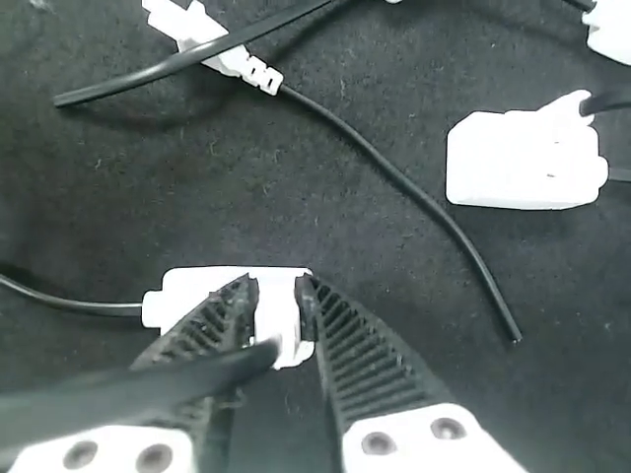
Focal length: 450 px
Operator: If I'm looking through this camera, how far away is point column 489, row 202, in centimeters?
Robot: Somewhere near 16.2 centimeters.
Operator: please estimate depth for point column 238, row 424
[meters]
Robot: Roughly 0.155 meters.
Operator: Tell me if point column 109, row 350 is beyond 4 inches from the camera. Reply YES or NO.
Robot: YES.
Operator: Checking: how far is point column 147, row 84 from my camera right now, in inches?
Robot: 6.7 inches.
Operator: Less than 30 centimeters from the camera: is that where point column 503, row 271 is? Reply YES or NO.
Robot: YES.
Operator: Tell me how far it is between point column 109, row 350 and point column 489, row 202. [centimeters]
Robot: I get 14.4 centimeters.
